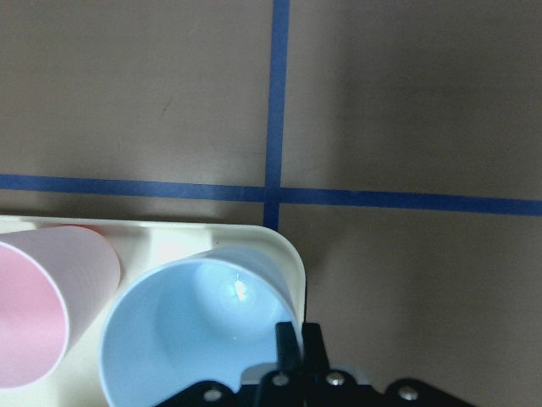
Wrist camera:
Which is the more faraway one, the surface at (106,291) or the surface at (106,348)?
It's the surface at (106,291).
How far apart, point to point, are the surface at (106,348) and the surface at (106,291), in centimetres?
~8.2 cm
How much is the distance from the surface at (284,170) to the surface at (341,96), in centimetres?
The distance is about 5.7 cm.
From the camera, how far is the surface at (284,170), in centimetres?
Estimated at 24.9 cm.
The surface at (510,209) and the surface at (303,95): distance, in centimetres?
Around 14.8 cm, point to point.
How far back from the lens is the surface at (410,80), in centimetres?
Close to 23.8 cm.
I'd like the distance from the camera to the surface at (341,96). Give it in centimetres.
It's 24.1 cm away.
